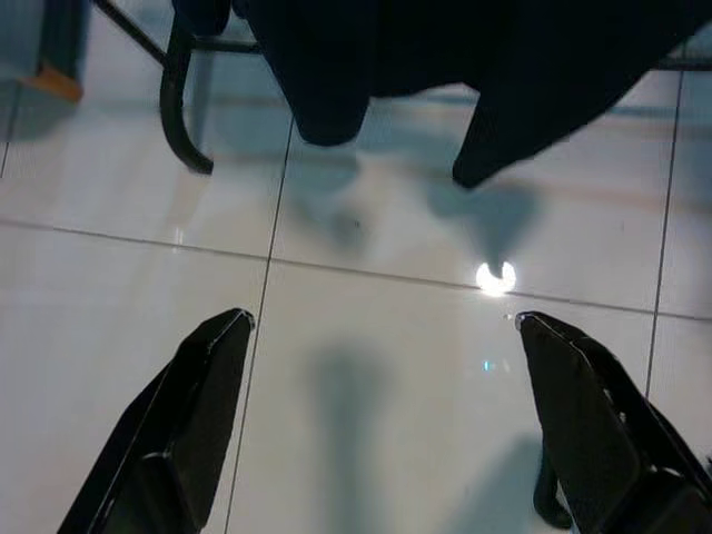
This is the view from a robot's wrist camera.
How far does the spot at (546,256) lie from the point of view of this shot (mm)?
622 mm
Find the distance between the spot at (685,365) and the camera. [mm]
569 mm
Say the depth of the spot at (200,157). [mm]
705 mm
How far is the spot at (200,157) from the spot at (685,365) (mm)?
739 mm
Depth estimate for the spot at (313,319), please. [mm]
687 mm
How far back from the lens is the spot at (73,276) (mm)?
799 mm
